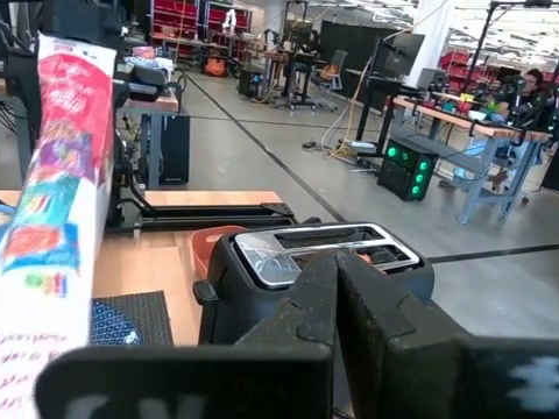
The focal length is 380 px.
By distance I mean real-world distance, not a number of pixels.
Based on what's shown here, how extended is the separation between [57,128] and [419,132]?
392.8 centimetres

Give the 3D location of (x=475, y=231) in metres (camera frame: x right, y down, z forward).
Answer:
(1.618, 0.177, 3.050)

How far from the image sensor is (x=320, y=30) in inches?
209.86

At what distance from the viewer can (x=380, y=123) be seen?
4.949 m

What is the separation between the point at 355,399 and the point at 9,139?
12.550 feet

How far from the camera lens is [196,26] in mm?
5549

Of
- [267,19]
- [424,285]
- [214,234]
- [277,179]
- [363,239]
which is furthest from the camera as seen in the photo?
[267,19]

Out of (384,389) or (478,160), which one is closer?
(384,389)

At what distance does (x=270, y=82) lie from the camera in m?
5.885

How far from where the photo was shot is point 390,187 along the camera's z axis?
11.805 feet

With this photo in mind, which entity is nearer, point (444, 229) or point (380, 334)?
point (380, 334)

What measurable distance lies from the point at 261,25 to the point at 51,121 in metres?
5.919

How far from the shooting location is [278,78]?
595.2cm

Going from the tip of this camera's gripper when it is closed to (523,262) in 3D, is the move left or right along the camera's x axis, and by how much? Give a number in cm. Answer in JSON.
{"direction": "right", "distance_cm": 175.1}

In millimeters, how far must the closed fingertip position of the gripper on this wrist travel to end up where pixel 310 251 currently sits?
285

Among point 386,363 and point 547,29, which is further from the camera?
point 547,29

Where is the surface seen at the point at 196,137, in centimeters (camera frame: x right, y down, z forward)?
(-91.5, -79.1, 420.2)

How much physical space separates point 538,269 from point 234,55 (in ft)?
16.471

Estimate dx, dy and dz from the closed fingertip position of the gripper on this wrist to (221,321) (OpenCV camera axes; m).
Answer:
(-0.070, 0.091, 0.259)

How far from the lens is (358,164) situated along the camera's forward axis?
4.192m

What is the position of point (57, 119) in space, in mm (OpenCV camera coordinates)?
(-145, -59, 250)

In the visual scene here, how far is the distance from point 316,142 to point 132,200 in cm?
404.8

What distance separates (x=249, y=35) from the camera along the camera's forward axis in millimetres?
5526

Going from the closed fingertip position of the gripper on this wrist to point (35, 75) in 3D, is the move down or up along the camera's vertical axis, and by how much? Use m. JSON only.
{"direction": "up", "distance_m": 0.141}

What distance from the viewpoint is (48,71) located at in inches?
11.43

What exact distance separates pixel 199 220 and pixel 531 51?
431.1 centimetres

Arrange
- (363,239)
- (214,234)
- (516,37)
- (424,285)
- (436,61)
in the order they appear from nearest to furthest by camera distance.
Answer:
(424,285) < (363,239) < (214,234) < (516,37) < (436,61)
